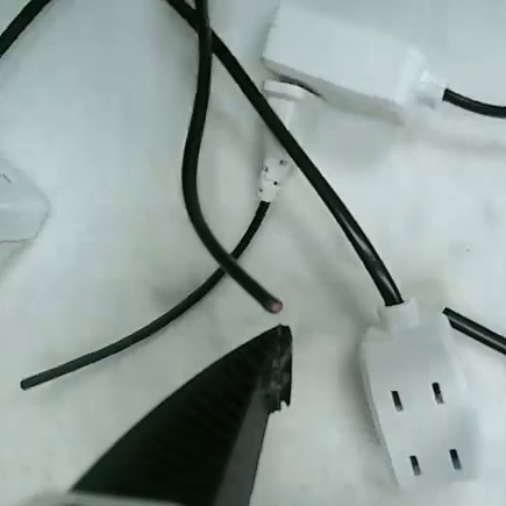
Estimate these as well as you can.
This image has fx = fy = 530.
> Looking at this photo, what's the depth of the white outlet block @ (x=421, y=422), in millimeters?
164 mm
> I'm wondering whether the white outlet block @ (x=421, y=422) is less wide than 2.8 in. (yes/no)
yes
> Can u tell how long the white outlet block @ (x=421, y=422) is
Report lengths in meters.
0.058 m
